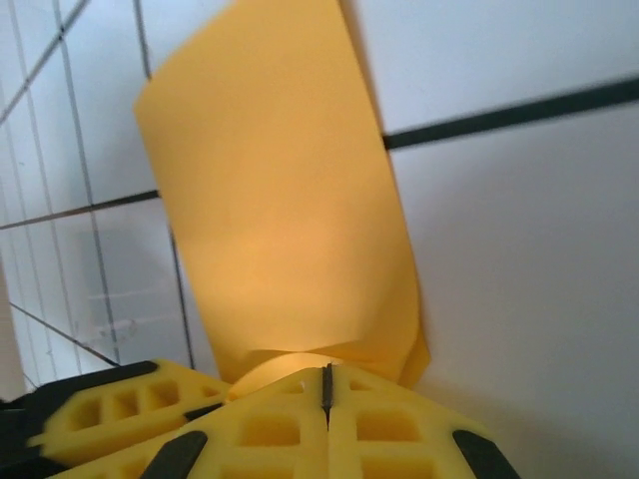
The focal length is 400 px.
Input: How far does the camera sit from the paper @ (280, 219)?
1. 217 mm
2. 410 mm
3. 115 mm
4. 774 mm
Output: 3
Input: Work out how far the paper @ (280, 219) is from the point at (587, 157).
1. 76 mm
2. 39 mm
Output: 1
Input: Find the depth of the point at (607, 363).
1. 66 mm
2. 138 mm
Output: 1
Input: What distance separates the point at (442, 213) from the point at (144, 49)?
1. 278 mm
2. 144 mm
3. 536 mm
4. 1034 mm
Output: 2
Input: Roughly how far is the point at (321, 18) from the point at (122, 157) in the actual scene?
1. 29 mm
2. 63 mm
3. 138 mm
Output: 3
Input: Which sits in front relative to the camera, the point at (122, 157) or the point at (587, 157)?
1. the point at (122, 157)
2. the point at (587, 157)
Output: 2
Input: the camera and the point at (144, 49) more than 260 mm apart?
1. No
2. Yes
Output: 1
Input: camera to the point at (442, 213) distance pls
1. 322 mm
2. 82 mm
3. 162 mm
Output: 2
